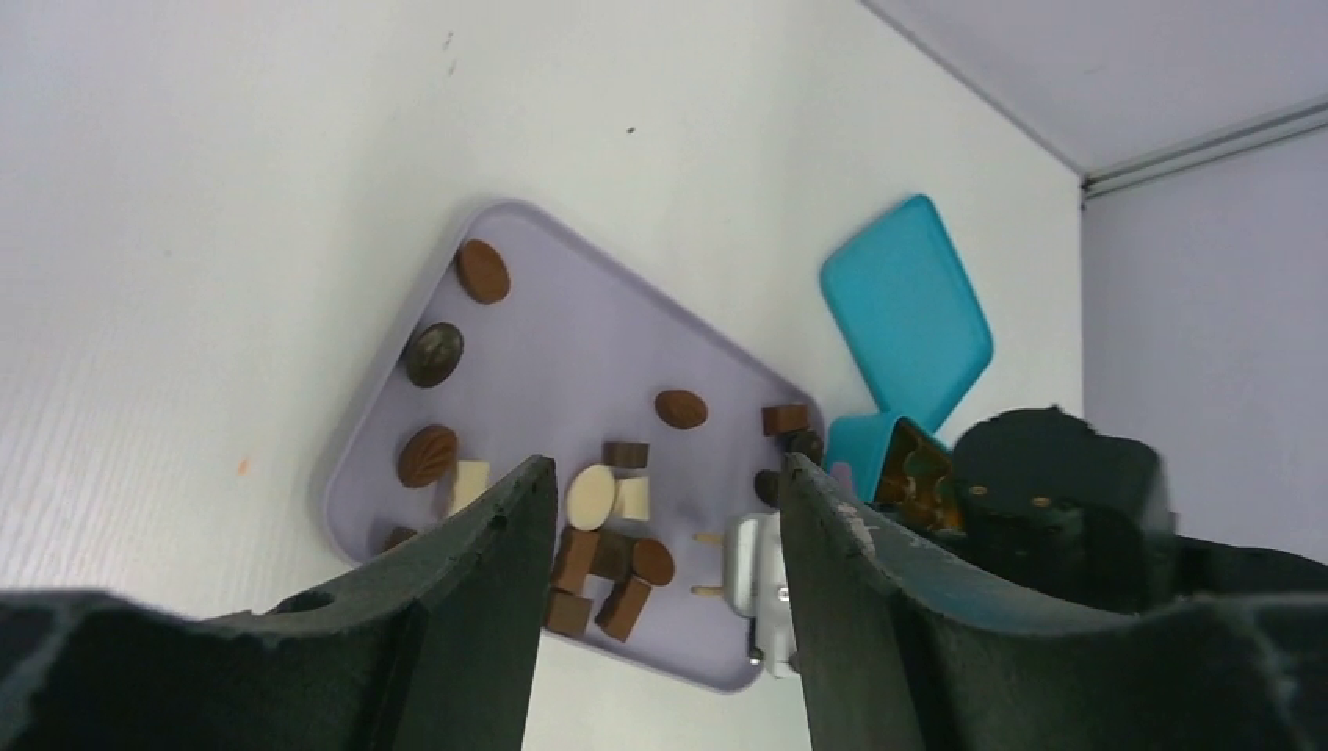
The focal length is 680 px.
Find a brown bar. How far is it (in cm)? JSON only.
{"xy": [624, 603], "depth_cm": 39.3}
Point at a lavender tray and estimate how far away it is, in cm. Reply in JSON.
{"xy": [588, 343], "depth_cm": 41.9}
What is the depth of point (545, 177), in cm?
41.6
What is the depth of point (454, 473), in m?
0.35
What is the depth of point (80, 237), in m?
0.28
